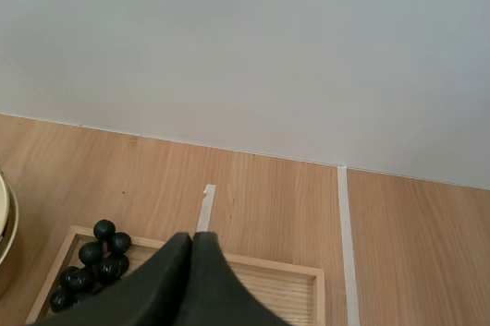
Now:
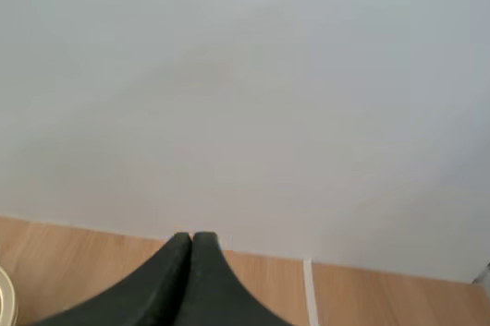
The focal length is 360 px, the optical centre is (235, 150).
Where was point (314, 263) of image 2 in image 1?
[350, 170]
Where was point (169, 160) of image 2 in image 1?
[181, 45]
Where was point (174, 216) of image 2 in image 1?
[190, 115]
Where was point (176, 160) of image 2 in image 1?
[188, 45]
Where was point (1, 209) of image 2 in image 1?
[3, 106]
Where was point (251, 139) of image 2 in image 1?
[283, 16]
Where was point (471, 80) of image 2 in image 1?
out of view
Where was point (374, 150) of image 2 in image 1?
[445, 29]
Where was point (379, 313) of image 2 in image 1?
[420, 225]
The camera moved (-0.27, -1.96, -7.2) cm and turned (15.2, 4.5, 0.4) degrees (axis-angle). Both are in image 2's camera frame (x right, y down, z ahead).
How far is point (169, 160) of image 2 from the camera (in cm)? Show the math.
In image 1: (181, 45)
Lens distortion: small
With the camera's turn undone = (181, 45) rotated by (-15.2, -4.5, -0.4) degrees = (154, 143)
Parallax in y = 143 - 160 = -17 px
Pixels from centre = 143 - 150 = -7 px
Depth = (focal length * move down - pixels from centre * move ahead) / parallax = (360 * (-1.96) - (-7) * (-7.2)) / (-17) = (-705.6 - 50.4) / (-17) = -756 / (-17) = 44.5 cm
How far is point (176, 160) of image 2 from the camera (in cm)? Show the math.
In image 1: (188, 45)
Lens distortion: small
With the camera's turn undone = (188, 45) rotated by (-15.2, -4.5, -0.4) degrees = (161, 143)
Parallax in y = 143 - 160 = -17 px
Pixels from centre = 143 - 150 = -7 px
Depth = (focal length * move down - pixels from centre * move ahead) / parallax = (360 * (-1.96) - (-7) * (-7.2)) / (-17) = (-705.6 - 50.4) / (-17) = -756 / (-17) = 44.5 cm
